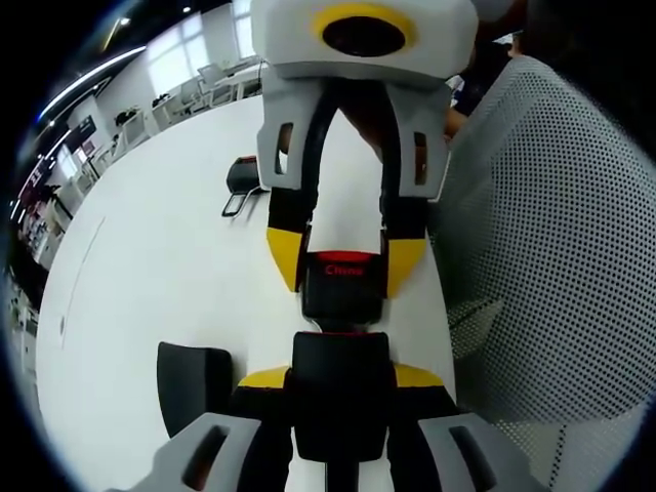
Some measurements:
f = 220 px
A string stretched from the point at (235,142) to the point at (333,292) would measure 312 mm.
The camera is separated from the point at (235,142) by 290 mm.
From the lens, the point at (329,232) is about 185 mm away.
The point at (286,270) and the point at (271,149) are 79 mm apart.
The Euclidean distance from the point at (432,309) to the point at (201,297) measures 185 mm.
